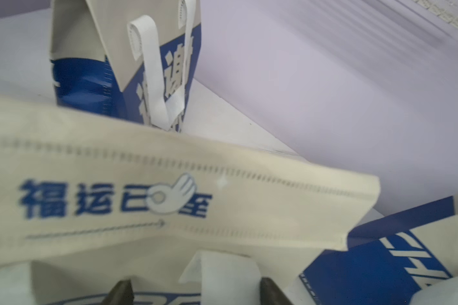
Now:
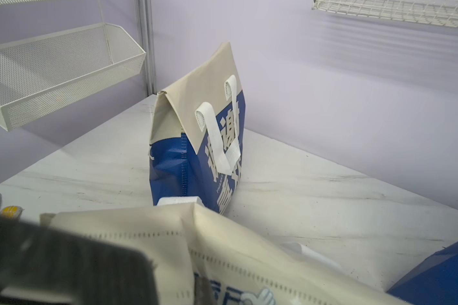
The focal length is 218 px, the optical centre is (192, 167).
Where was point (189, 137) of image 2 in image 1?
[112, 63]
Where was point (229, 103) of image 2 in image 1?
[181, 35]
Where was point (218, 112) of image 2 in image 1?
[165, 42]
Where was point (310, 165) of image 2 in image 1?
[252, 134]
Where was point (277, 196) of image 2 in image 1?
hidden
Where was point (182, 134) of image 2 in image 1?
[105, 57]
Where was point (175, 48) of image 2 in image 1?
out of view
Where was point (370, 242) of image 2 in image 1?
hidden
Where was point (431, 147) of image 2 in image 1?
[353, 139]
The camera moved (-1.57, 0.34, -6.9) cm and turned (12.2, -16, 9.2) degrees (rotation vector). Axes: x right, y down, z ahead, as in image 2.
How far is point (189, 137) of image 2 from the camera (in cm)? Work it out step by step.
Same point in image 1: (112, 63)
Lens distortion: small, but non-square pixels can throw off triangulation
Depth by eye ≈ 25.7 cm
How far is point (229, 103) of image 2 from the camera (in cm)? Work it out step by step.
Same point in image 1: (181, 35)
Lens distortion: small, but non-square pixels can throw off triangulation
Depth by eye ≈ 35.5 cm
